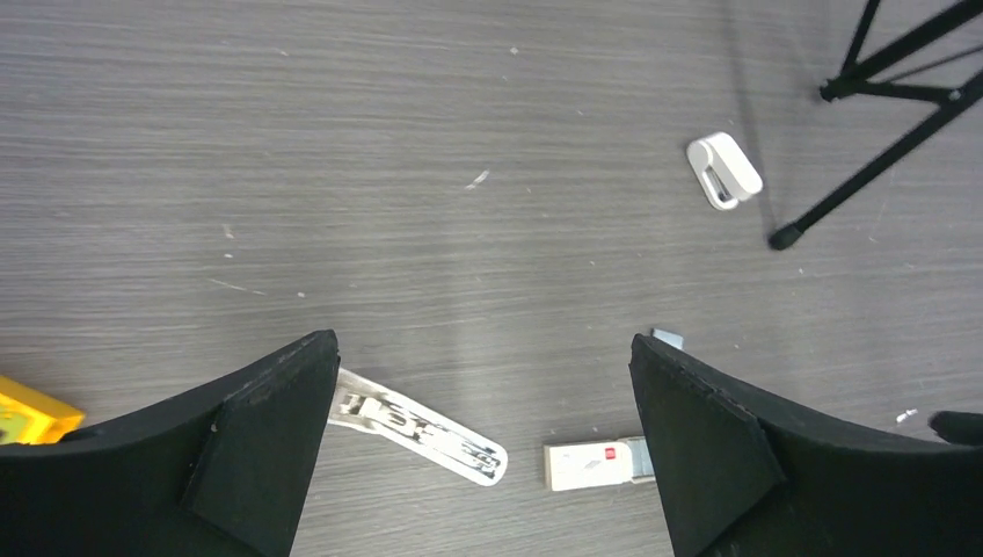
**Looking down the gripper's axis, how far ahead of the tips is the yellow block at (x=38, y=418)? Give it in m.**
0.039m

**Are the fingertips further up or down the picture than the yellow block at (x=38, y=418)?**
Up

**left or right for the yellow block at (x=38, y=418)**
Left

